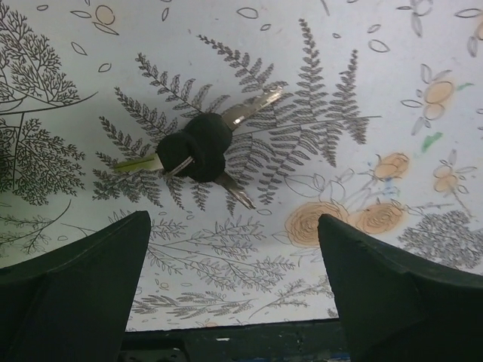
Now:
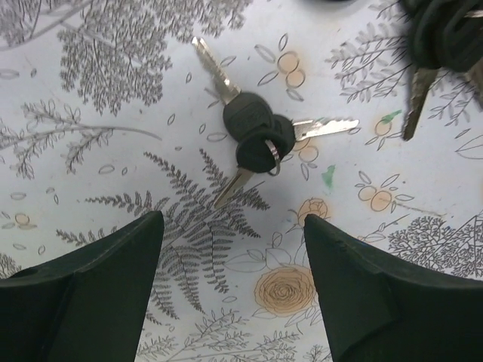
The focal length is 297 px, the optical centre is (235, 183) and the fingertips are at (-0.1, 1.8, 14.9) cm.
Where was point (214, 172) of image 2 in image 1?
[347, 82]
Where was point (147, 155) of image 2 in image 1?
[301, 24]
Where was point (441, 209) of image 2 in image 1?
[475, 211]
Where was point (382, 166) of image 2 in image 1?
[471, 154]
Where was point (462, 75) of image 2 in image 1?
out of view
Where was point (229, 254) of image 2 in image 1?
[296, 170]
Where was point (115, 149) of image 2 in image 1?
out of view
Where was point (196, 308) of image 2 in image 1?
[228, 208]
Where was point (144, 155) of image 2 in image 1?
[298, 21]
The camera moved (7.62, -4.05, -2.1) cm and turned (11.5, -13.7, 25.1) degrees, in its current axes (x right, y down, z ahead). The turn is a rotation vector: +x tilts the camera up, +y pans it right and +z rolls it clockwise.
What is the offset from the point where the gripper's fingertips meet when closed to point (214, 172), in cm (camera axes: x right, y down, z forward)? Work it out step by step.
Same point in image 1: (347, 82)
Lens distortion: small
Corrected for the turn = (347, 82) rotated by (-11.5, 13.7, -25.1) degrees = (379, 82)
Parallax in x = 379 − 214 = 165 px
Pixels from centre = 379 − 235 = 144 px
Depth = (focal length × move right − pixels from centre × move ahead) ÷ parallax = (297 × 7.62 − 144 × (-2.1)) ÷ 165 = (2263.14 − (-302.4)) ÷ 165 = 2565.54 ÷ 165 = 15.5 cm
Right of the camera = (x − centre x) × depth ÷ focal length = (214 − 235) × 15.5 ÷ 297 = -1.1 cm
Down from the camera = (y − centre y) × depth ÷ focal length = (172 − 183) × 15.5 ÷ 297 = -0.6 cm
From the fingertips = (right, down, depth) − fingertips = (-1.1, -0.6, 15.5) − (-0.1, 1.8, 14.9) = (-1.0, -2.4, 0.6) cm
Between the fingers? no
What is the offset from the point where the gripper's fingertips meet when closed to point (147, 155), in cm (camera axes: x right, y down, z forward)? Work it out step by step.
Same point in image 1: (301, 24)
Lens distortion: small
Corrected for the turn = (301, 24) rotated by (-11.5, 13.7, -25.1) degrees = (308, 60)
Parallax in x = 308 − 147 = 161 px
Pixels from centre = 308 − 235 = 73 px
Depth = (focal length × move right − pixels from centre × move ahead) ÷ parallax = (297 × 7.62 − 73 × (-2.1)) ÷ 161 = (2263.14 − (-153.3)) ÷ 161 = 2416.44 ÷ 161 = 15.0 cm
Right of the camera = (x − centre x) × depth ÷ focal length = (147 − 235) × 15.0 ÷ 297 = -4.4 cm
Down from the camera = (y − centre y) × depth ÷ focal length = (155 − 183) × 15.0 ÷ 297 = -1.4 cm
From the fingertips = (right, down, depth) − fingertips = (-4.4, -1.4, 15.0) − (-0.1, 1.8, 14.9) = (-4.3, -3.2, 0.1) cm
Between the fingers? no
